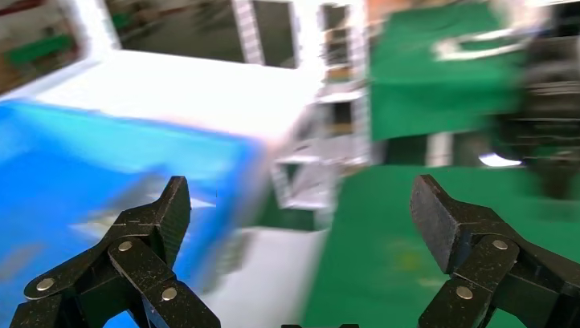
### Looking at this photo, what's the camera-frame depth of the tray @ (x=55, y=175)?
0.401 m

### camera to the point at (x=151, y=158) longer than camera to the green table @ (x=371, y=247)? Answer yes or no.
No

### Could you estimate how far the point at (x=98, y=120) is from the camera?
0.393 m

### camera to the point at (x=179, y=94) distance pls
0.599 m

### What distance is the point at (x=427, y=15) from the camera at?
1.961 m

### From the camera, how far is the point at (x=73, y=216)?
0.350 m

